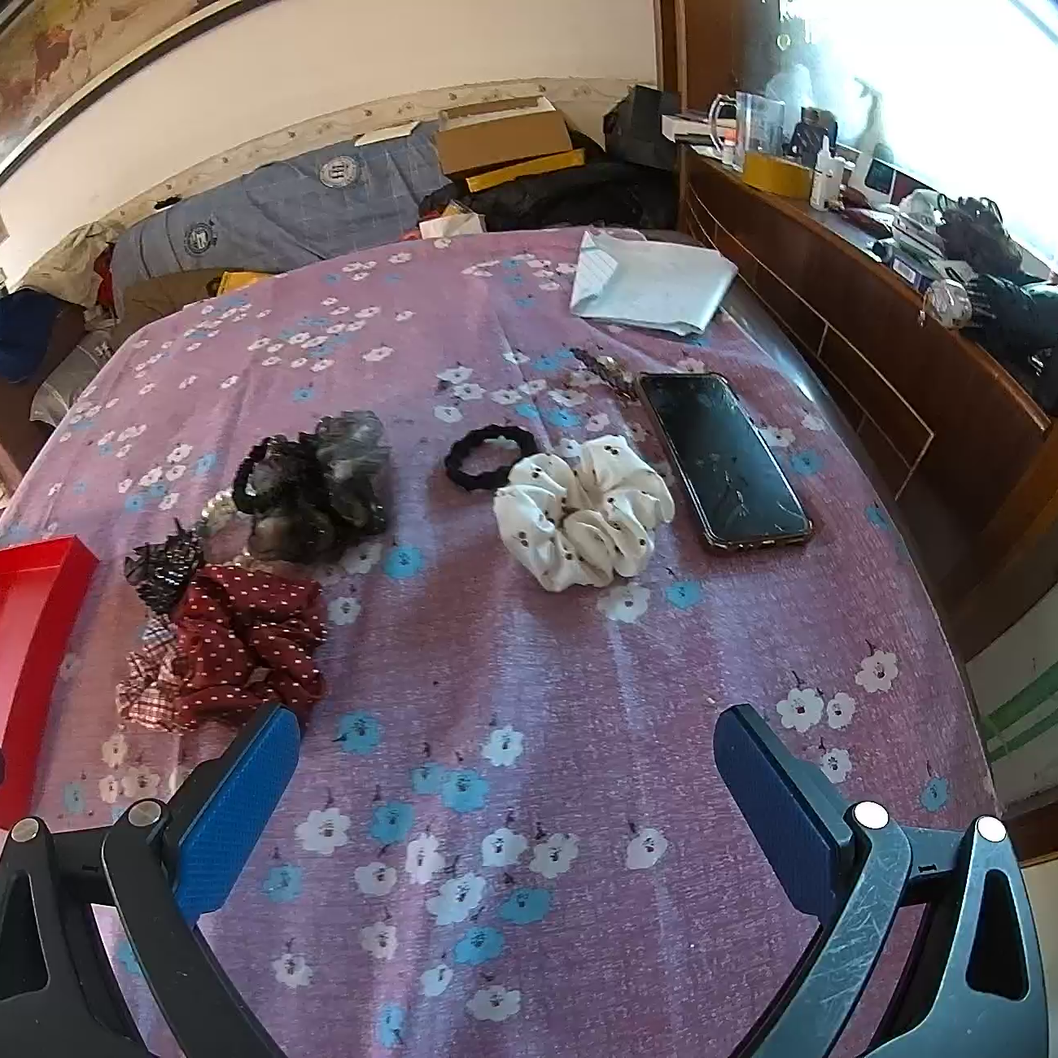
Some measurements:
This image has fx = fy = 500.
Input: Someone behind the camera has a finger on the phone. Should I tell them to slide it right or left to reach the white scrunchie?
Output: left
Input: To push the phone toward the white scrunchie, should I put my hand on the left or right side of the phone, as seen from the camera?
Output: right
